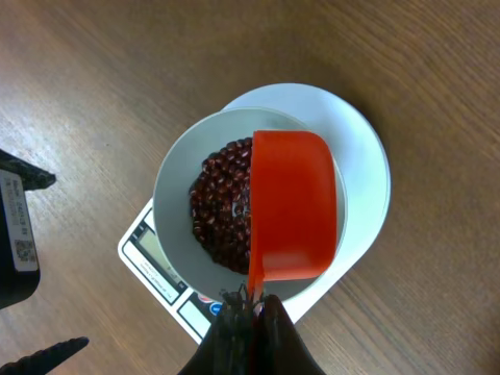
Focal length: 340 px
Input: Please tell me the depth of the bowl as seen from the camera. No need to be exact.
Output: 22 centimetres.
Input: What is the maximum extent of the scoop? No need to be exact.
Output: 6 centimetres.
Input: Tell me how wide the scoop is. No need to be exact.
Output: 3 centimetres.
